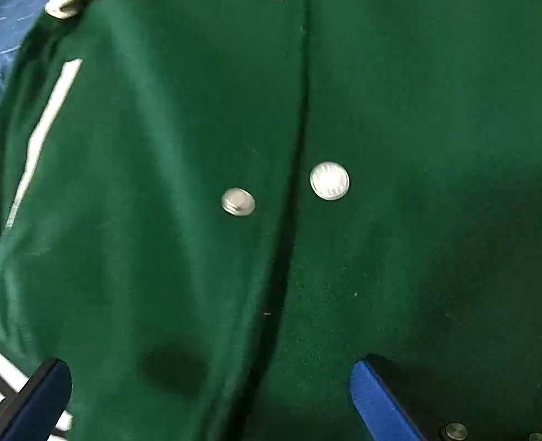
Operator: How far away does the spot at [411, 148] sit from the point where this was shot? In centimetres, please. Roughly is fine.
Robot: About 12 centimetres.
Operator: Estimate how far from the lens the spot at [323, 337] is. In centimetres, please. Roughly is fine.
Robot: About 12 centimetres.
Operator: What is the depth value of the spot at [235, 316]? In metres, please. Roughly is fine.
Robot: About 0.12 metres.
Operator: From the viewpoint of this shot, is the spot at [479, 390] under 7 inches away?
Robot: Yep.
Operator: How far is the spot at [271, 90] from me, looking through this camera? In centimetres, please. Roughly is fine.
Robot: About 14 centimetres.
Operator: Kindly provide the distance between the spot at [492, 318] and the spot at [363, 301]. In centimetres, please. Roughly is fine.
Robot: About 5 centimetres.
